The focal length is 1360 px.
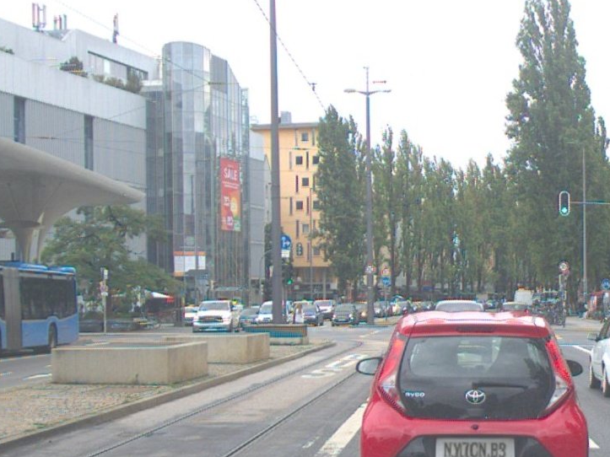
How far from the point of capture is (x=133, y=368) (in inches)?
965

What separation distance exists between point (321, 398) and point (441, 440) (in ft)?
45.1

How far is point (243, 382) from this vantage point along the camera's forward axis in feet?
91.1

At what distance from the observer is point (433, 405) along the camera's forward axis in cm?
900

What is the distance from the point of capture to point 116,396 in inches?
852

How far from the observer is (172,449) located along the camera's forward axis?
1465 centimetres

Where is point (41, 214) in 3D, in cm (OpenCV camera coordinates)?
(-1106, -52, 5998)

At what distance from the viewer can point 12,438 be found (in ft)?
48.6

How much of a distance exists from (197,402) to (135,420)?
10.7 feet

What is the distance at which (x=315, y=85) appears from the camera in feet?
91.6

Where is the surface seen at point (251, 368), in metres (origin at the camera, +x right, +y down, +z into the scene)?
(-1.20, 3.02, 31.09)

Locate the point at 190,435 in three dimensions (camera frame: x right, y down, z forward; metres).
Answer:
(-1.33, 2.30, 16.11)

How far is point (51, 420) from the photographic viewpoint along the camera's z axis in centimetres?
1727

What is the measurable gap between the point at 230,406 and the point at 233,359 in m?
12.4

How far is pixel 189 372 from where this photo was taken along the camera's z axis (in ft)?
84.9
